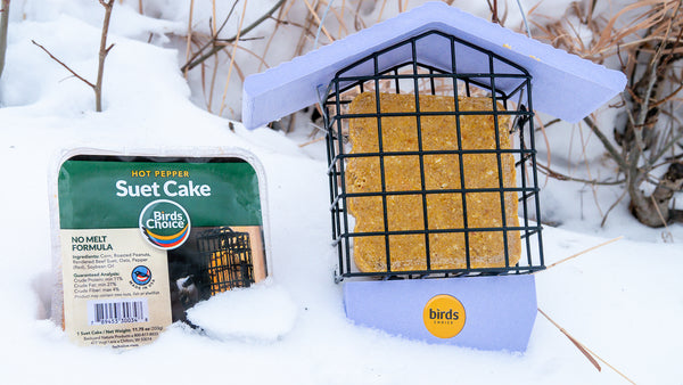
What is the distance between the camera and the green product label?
55.5cm or so.

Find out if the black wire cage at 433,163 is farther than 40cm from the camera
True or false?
true

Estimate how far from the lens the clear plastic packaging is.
The clear plastic packaging sits about 54.4cm away.

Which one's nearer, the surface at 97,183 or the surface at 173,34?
The surface at 97,183, by the look of it.

